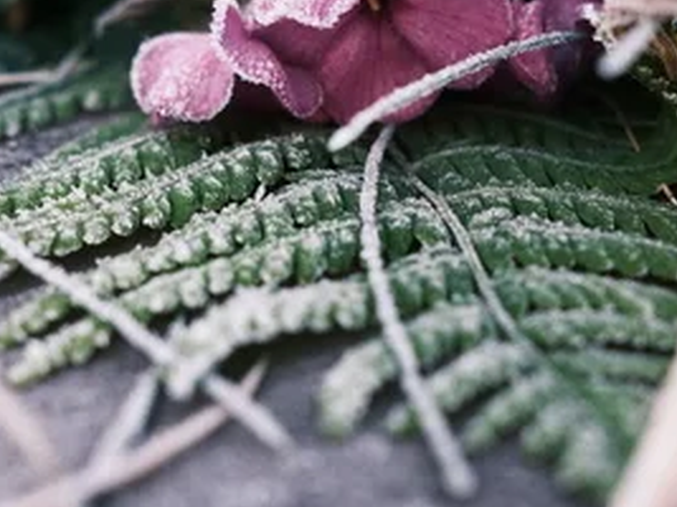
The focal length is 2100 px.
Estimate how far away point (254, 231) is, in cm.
19.2
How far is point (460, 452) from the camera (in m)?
0.17
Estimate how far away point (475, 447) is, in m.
0.17
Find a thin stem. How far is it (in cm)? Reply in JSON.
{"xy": [401, 338], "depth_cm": 17.6}
